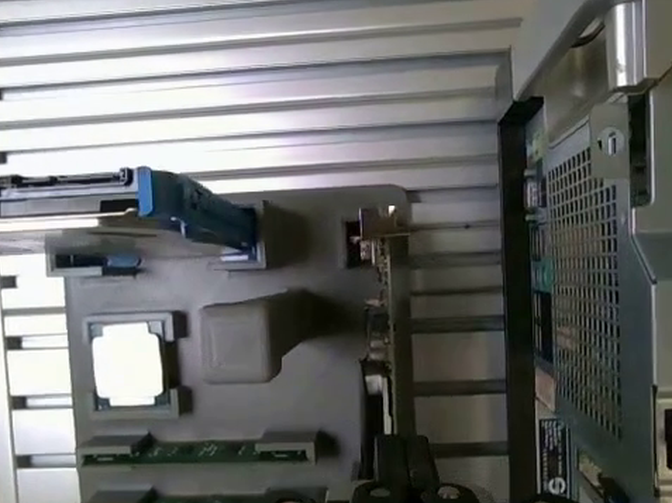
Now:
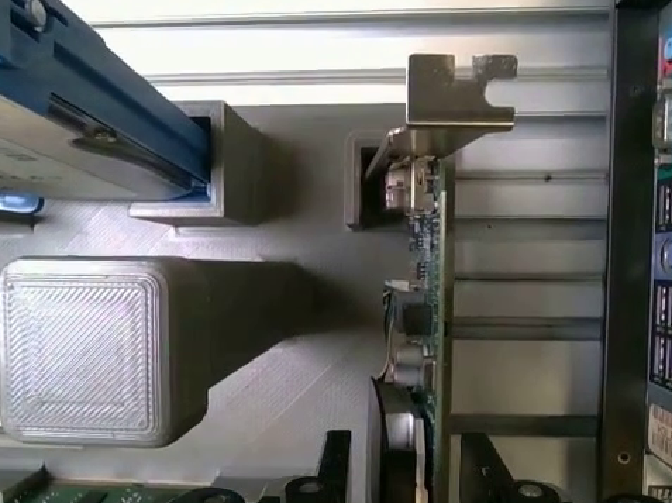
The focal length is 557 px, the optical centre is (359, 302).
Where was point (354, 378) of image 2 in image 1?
[348, 360]
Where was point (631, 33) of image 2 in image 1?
[509, 137]
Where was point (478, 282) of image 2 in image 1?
[426, 296]
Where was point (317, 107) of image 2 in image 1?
[316, 190]
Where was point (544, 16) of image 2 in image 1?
[456, 123]
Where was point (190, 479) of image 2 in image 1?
[247, 435]
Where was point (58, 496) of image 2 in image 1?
[162, 449]
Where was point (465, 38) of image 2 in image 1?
[405, 141]
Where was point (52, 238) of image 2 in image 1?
[149, 283]
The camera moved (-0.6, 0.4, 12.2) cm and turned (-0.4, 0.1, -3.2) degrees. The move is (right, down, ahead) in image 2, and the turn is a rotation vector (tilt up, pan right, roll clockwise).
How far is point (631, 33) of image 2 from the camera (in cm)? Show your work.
Match in image 1: (509, 137)
Lens distortion: small
Corrected for the turn = (509, 137) rotated by (0.4, -0.1, 3.2) degrees = (517, 141)
Disparity in x = 517 − 631 = -114 px
Pixels from centre = 517 − 359 = 158 px
Depth = (focal length × move right − pixels from centre × move ahead) ÷ disparity = (557 × (-0.6) − 158 × 12.2) ÷ (-114) = (-334.2 − 1927.6) ÷ (-114) = -2261.8 ÷ (-114) = 19.8 cm
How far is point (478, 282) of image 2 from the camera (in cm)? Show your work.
Match in image 1: (426, 296)
Lens distortion: small
Corrected for the turn = (426, 296) rotated by (0.4, -0.1, 3.2) degrees = (425, 296)
Disparity in x = 425 − 478 = -53 px
Pixels from centre = 425 − 359 = 66 px
Depth = (focal length × move right − pixels from centre × move ahead) ÷ disparity = (557 × (-0.6) − 66 × 12.2) ÷ (-53) = (-334.2 − 805.2) ÷ (-53) = -1139.4 ÷ (-53) = 21.5 cm
